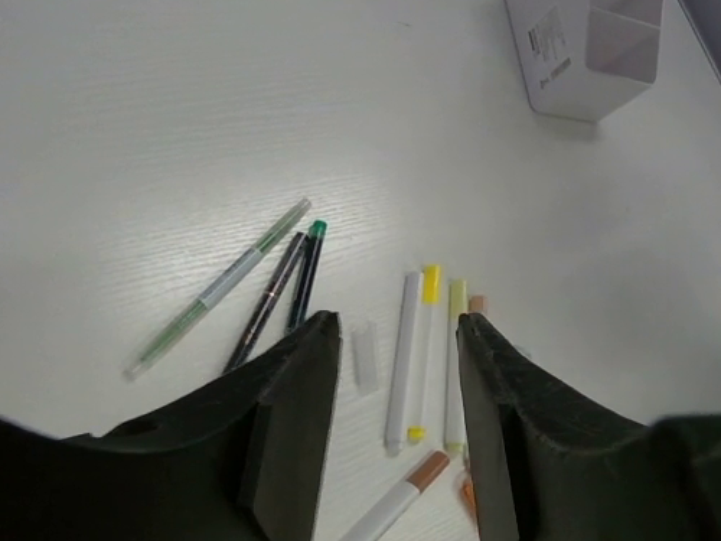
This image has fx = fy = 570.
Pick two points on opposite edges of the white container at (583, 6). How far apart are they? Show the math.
Physical size ≈ 14.6 cm
Edges: (506, 3), (661, 16)
Size in pixels = √((661 − 506)² + (16 − 3)²) = 156 px
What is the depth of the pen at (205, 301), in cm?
34.8
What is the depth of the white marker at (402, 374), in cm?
38.6
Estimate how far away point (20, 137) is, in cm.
31.2
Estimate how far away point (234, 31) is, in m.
0.401
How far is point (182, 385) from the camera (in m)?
0.313
